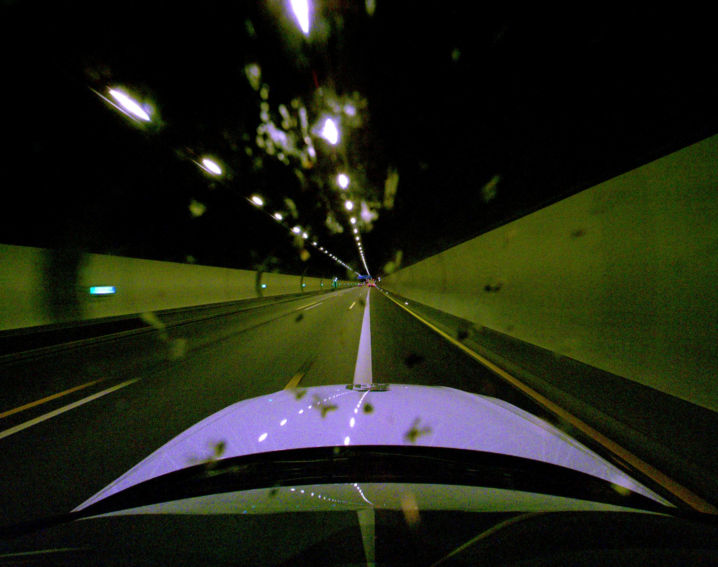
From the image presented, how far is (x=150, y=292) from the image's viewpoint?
15773 millimetres

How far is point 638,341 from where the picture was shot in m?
3.81

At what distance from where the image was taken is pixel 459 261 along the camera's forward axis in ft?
38.1

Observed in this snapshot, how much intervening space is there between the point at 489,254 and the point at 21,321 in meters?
16.7

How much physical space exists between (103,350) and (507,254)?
1083 centimetres

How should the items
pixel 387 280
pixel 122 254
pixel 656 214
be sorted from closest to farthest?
pixel 656 214
pixel 122 254
pixel 387 280

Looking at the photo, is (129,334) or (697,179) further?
(129,334)

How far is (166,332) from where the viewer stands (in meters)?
9.17

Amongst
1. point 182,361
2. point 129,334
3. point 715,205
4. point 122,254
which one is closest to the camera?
point 715,205

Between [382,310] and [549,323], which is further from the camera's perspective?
[382,310]

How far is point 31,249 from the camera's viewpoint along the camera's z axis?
10056 millimetres

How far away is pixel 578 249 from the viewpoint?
16.6 ft

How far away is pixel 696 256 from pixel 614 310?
1275 mm

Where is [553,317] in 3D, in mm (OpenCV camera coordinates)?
(3942, 731, 5599)

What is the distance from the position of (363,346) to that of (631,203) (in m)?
5.53

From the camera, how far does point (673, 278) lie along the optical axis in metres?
3.50

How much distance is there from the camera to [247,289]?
28.4 m

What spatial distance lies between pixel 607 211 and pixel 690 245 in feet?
4.12

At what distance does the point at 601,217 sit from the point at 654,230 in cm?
85

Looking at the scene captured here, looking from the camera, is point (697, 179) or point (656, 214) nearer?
point (697, 179)

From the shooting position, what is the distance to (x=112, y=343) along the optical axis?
24.9 ft

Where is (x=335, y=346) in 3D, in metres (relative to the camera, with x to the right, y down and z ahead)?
(-0.70, 1.57, 6.66)

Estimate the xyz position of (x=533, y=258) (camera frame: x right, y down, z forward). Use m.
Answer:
(4.06, -0.55, 6.43)
